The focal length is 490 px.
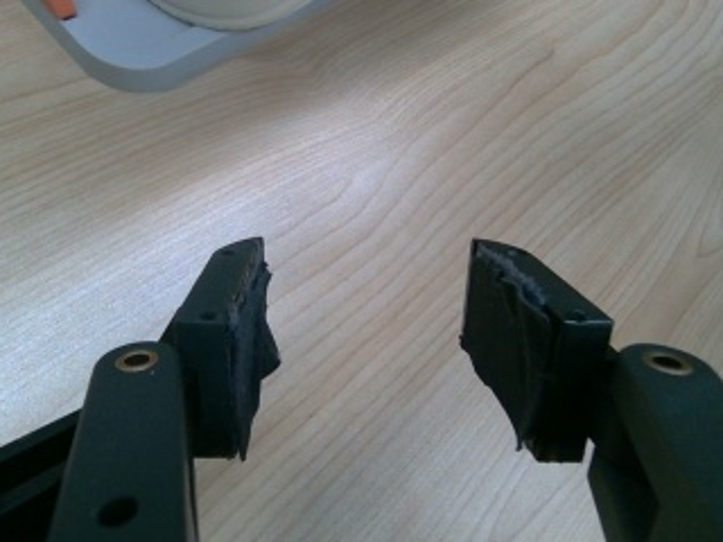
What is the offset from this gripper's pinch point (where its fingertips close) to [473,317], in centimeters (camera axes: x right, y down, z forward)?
(2.2, 0.3, -1.3)

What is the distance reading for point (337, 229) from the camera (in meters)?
0.183

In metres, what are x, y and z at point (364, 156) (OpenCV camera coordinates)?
(0.001, -0.046, 0.200)

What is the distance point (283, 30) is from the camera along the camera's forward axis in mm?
206

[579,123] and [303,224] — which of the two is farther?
[579,123]

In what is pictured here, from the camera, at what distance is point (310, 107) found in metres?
0.198

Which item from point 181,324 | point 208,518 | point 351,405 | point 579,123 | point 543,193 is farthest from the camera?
point 579,123

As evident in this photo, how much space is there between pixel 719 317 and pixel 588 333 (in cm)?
22.6

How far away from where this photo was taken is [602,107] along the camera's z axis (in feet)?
0.896

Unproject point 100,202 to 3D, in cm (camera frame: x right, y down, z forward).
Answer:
(-8.5, -2.3, 15.2)

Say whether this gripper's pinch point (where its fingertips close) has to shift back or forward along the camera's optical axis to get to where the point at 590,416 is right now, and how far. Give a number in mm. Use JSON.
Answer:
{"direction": "back", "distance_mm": 36}

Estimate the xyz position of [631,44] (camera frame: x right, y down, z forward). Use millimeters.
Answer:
(161, -137, 307)

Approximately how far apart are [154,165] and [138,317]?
54mm

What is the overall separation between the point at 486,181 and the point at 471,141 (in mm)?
21

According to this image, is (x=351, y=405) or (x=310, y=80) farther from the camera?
(x=310, y=80)

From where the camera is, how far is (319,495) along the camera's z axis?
0.488 feet

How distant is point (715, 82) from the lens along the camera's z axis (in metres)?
0.328

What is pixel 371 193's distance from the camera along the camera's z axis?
0.639 ft

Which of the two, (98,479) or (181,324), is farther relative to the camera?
(181,324)

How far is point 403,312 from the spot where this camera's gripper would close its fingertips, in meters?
0.071

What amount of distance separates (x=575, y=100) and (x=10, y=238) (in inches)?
10.40

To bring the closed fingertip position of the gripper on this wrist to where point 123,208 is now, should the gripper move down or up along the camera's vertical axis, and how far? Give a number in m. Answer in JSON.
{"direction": "up", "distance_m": 0.027}

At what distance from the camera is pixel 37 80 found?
15.6cm

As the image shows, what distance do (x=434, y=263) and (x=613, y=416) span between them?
12.6cm

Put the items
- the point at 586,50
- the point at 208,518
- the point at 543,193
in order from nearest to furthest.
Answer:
1. the point at 208,518
2. the point at 543,193
3. the point at 586,50

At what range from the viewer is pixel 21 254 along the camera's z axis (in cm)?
13.7

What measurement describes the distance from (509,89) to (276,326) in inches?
6.79
